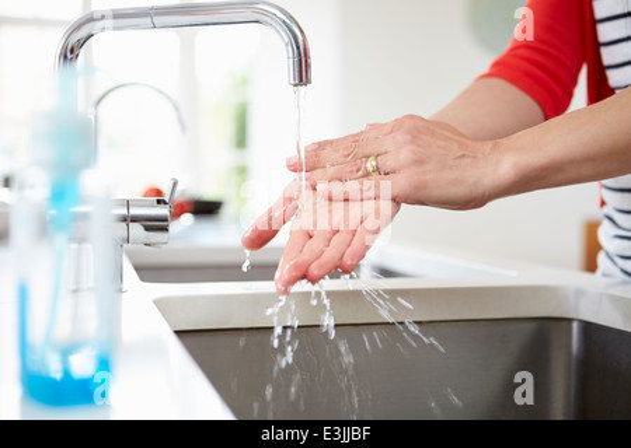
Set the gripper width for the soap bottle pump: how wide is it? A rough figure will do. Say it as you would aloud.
five centimetres
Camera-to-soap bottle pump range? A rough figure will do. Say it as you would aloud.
sixty-six centimetres
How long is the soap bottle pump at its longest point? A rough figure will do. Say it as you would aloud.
nineteen centimetres
